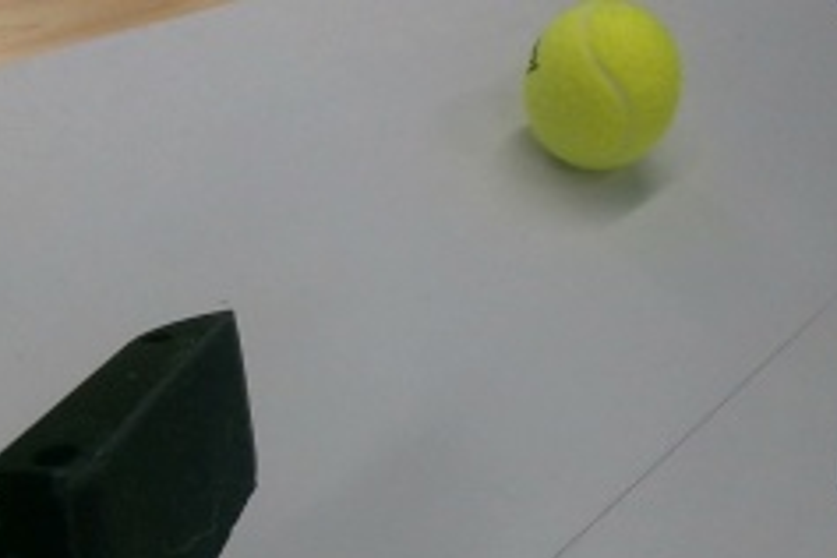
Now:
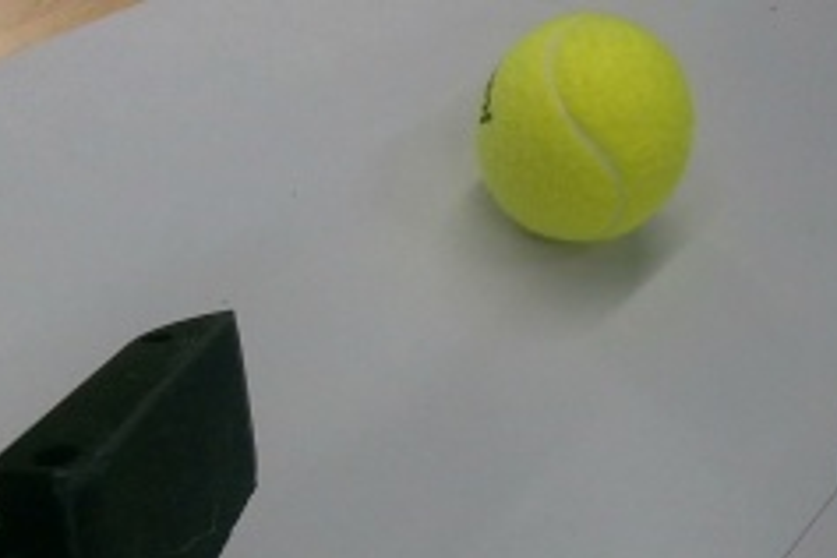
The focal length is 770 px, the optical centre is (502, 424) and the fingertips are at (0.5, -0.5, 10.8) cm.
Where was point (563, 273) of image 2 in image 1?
[583, 194]
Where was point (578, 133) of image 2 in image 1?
[602, 73]
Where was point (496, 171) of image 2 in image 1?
[537, 105]
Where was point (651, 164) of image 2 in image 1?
[653, 100]
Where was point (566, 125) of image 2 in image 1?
[593, 68]
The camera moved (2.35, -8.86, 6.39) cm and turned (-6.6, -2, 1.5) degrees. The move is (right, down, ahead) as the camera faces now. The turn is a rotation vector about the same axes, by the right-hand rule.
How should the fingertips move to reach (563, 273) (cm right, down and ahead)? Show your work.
Match in image 1: (583, 194)
Lens distortion: small
Corrected for the turn = (583, 194) rotated by (6.6, 2, -1.5) degrees = (607, 90)
Shift in y = 90 - 273 = -183 px
Pixels from centre = 90 - 424 = -334 px
Depth = (focal length * move down - pixels from centre * move ahead) / shift = (770 * (-8.86) - (-334) * 6.39) / (-183) = (-6822.2 - (-2134.26)) / (-183) = -4687.94 / (-183) = 25.6 cm
Right of the camera = (x - centre x) * depth / focal length = (563 - 502) * 25.6 / 770 = 2.0 cm
Down from the camera = (y - centre y) * depth / focal length = (273 - 424) * 25.6 / 770 = -5.0 cm
From the fingertips = (right, down, depth) - fingertips = (2.0, -5.0, 25.6) - (0.5, -0.5, 10.8) = (1.5, -4.5, 14.8) cm
Between the fingers? no
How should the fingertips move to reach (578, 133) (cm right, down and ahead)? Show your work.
Match in image 1: (602, 73)
Lens distortion: small
Corrected for the turn = (602, 73) rotated by (6.6, 2, -1.5) degrees = (626, -46)
Shift in y = -46 - 133 = -179 px
Pixels from centre = -46 - 424 = -470 px
Depth = (focal length * move down - pixels from centre * move ahead) / shift = (770 * (-8.86) - (-470) * 6.39) / (-179) = (-6822.2 - (-3003.3)) / (-179) = -3818.9 / (-179) = 21.3 cm
Right of the camera = (x - centre x) * depth / focal length = (578 - 502) * 21.3 / 770 = 2.1 cm
Down from the camera = (y - centre y) * depth / focal length = (133 - 424) * 21.3 / 770 = -8.0 cm
From the fingertips = (right, down, depth) - fingertips = (2.1, -8.0, 21.3) - (0.5, -0.5, 10.8) = (1.6, -7.5, 10.5) cm
Between the fingers? no
